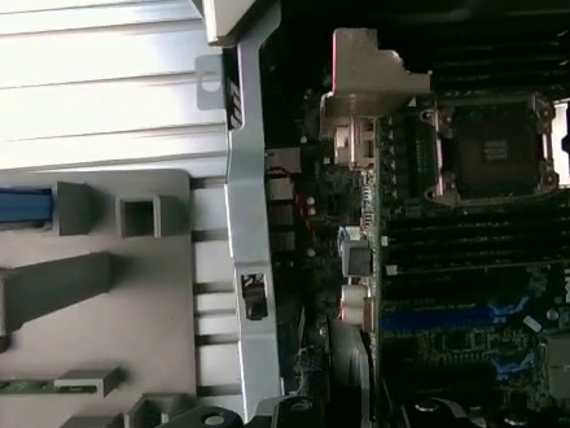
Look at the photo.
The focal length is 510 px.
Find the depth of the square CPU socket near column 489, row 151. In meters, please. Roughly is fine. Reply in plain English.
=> The estimated depth of the square CPU socket near column 489, row 151 from the camera is 0.35 meters.
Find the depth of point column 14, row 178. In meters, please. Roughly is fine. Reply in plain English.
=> The estimated depth of point column 14, row 178 from the camera is 0.40 meters.
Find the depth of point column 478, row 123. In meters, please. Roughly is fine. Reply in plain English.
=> The estimated depth of point column 478, row 123 from the camera is 0.35 meters.
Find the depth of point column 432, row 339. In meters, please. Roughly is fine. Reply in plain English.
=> The estimated depth of point column 432, row 339 from the camera is 0.36 meters.
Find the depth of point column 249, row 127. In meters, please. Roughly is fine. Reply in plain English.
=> The estimated depth of point column 249, row 127 from the camera is 0.23 meters.
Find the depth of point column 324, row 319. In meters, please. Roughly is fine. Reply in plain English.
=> The estimated depth of point column 324, row 319 from the camera is 0.36 meters.
